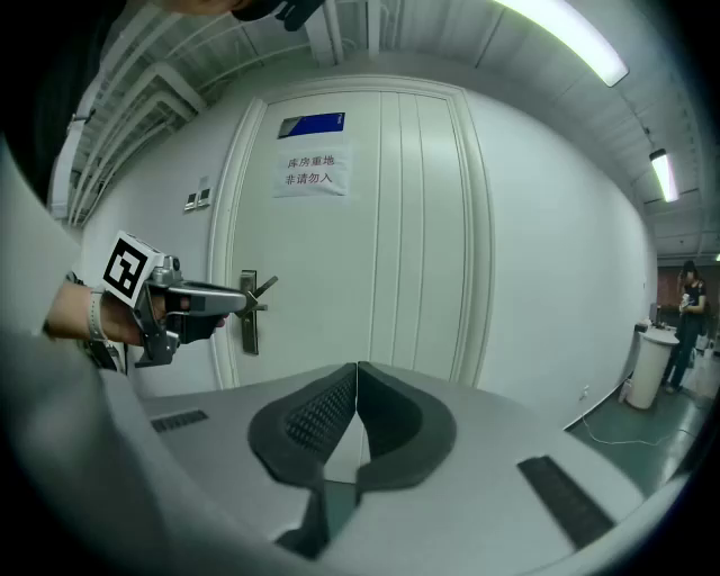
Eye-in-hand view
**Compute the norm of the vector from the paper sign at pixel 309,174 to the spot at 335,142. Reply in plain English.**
The distance separating the paper sign at pixel 309,174 and the spot at 335,142 is roughly 18.5 cm.

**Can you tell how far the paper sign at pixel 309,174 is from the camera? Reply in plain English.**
The paper sign at pixel 309,174 sits 59.0 cm from the camera.

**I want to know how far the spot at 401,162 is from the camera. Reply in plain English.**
The distance between the lens and the spot at 401,162 is 57.2 cm.

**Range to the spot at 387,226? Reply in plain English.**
The estimated depth of the spot at 387,226 from the camera is 57.4 cm.

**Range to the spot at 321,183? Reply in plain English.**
Looking through the camera, the spot at 321,183 is about 58.8 cm away.

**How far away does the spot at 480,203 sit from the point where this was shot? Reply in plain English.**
The spot at 480,203 is at a depth of 53.1 cm.

